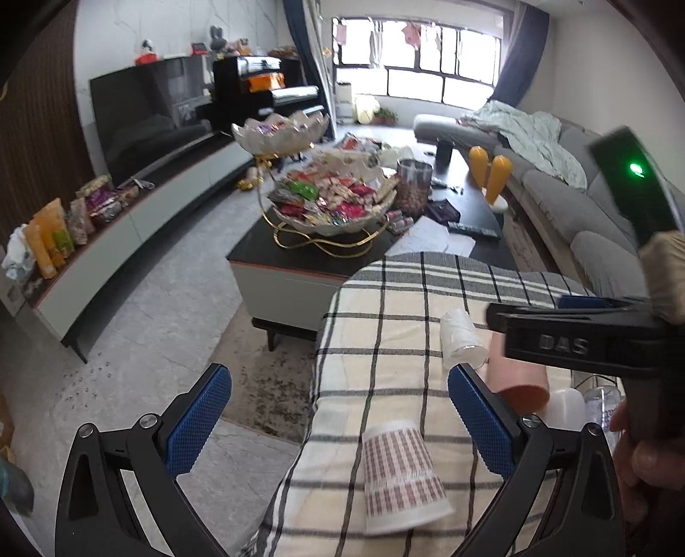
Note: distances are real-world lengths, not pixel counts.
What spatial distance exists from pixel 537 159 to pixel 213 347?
2.21 metres

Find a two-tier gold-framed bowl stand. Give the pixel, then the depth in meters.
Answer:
(325, 201), 0.541 meters

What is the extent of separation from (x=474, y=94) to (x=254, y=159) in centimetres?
378.8

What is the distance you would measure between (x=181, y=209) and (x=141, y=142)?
55.6 cm

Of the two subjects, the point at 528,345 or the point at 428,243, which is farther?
the point at 428,243

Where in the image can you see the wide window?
[420, 59]

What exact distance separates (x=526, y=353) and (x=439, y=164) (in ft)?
3.95

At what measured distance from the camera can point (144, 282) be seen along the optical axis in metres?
1.10

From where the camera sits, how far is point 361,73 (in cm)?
318.0

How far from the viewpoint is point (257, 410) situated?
699mm

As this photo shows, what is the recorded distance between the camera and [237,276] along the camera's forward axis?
1.964 ft

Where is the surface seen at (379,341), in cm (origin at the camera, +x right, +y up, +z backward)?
(4.8, -6.0, -30.7)

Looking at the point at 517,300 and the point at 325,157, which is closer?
the point at 517,300

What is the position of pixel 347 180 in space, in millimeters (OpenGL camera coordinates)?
(21, 274, -609)

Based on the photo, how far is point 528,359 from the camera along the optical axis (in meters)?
0.09

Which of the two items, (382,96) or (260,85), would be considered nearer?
(260,85)

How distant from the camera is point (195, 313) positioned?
966 millimetres

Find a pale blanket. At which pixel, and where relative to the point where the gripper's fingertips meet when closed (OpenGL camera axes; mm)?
[526, 133], offset (1593, 1379, -1370)

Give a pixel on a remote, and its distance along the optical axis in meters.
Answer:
(473, 230), 0.622 meters

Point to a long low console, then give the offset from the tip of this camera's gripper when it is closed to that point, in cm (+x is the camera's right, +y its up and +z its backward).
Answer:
[141, 223], offset (-98.1, 37.1, -87.3)

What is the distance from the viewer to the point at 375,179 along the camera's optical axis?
1.973ft

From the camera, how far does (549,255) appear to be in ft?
3.68
